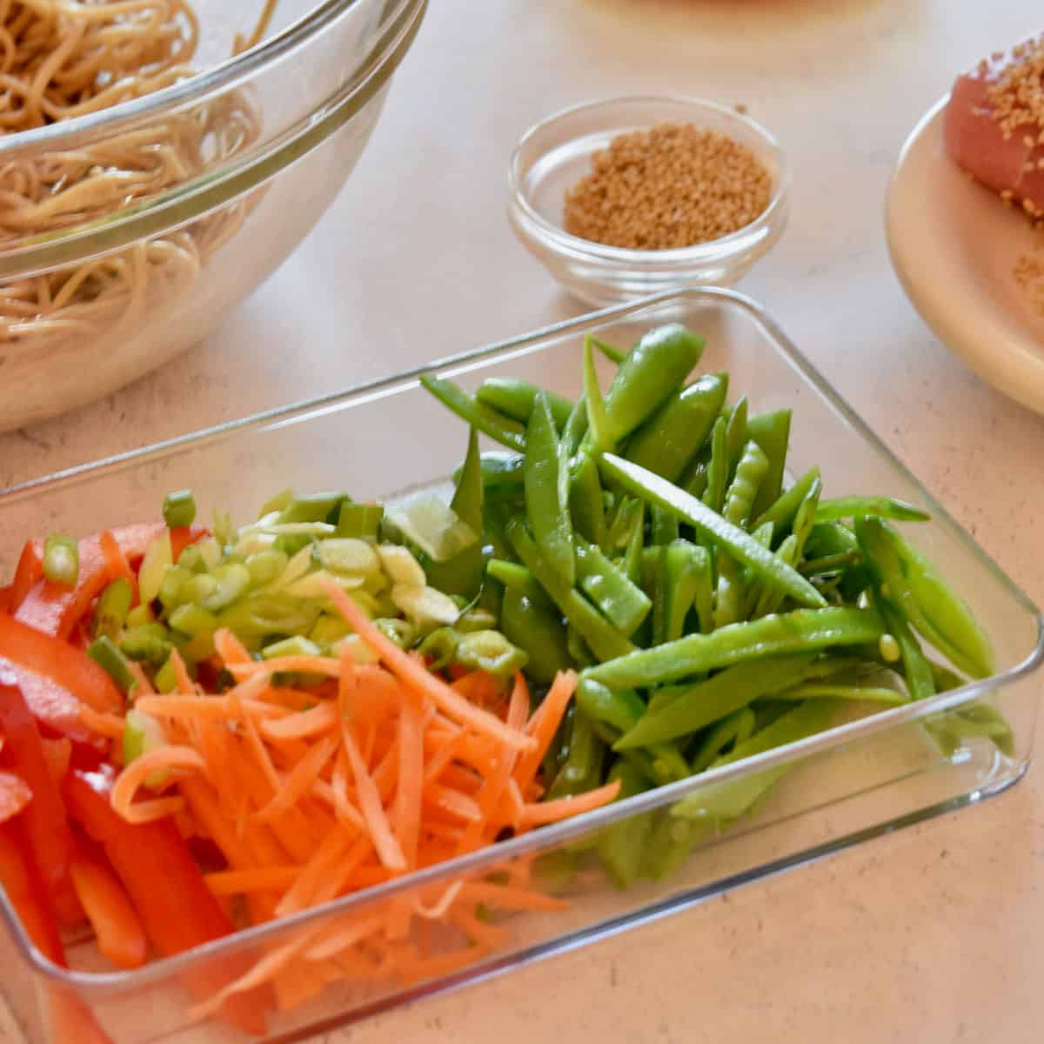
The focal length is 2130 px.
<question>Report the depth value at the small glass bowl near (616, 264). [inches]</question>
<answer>approx. 25.9 inches</answer>
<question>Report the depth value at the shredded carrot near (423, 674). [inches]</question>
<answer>approx. 20.1 inches</answer>
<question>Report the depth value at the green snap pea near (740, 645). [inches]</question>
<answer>approx. 20.5 inches</answer>
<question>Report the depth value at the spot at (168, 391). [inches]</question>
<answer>approx. 26.0 inches</answer>
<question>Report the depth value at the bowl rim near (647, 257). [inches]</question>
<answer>approx. 25.7 inches</answer>
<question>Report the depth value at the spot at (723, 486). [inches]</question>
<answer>approx. 22.1 inches</answer>
